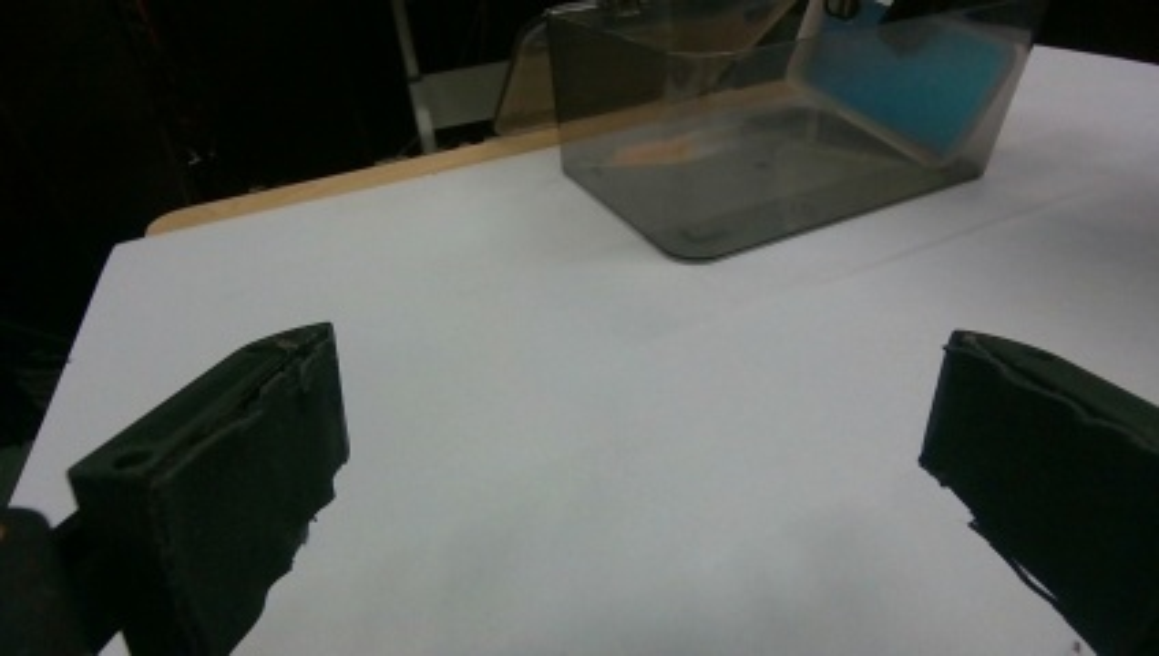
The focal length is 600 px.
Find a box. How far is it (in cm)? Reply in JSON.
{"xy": [761, 116], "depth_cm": 26.3}
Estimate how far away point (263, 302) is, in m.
0.298
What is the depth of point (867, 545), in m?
0.171
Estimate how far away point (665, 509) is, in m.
0.185
